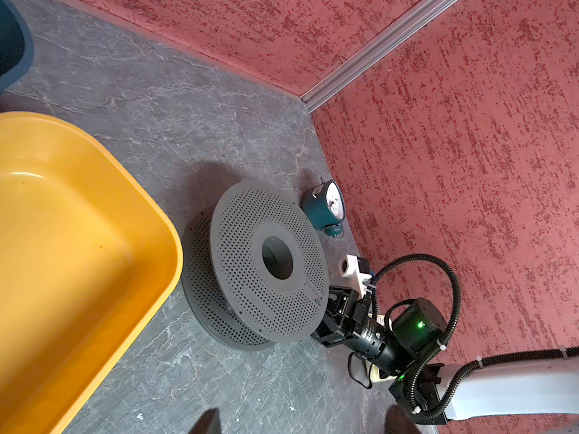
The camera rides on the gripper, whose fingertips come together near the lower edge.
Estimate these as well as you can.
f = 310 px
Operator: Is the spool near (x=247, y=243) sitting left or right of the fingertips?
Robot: Left
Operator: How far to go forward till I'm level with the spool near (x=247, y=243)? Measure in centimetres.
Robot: 26.5 cm
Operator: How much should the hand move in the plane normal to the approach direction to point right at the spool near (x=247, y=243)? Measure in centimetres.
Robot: Left: 6.0 cm and down: 7.0 cm
